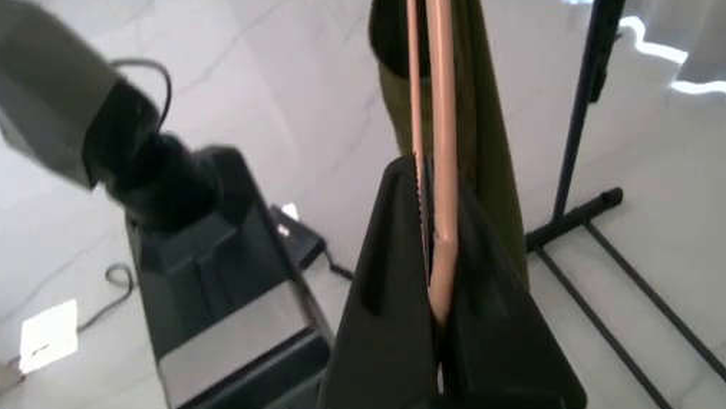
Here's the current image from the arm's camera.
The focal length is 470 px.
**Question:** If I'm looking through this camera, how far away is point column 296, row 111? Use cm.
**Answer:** 157 cm

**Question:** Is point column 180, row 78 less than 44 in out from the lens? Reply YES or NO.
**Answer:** NO

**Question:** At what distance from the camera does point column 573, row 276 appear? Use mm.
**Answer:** 1100 mm

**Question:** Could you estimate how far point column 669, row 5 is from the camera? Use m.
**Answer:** 1.32 m

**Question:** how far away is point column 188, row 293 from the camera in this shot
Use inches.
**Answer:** 18 in

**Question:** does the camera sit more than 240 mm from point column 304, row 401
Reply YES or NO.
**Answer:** YES

